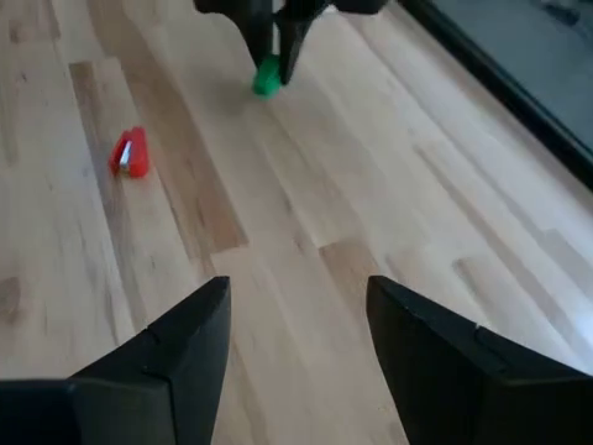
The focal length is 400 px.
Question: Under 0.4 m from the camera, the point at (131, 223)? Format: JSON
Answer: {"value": true}

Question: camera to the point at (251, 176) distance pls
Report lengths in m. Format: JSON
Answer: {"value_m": 0.316}

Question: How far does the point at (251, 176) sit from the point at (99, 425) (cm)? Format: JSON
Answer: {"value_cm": 28.4}

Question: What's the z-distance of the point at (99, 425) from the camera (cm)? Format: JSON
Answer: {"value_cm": 3.7}

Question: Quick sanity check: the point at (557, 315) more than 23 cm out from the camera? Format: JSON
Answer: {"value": true}

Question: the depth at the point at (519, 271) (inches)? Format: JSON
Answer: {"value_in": 12.4}

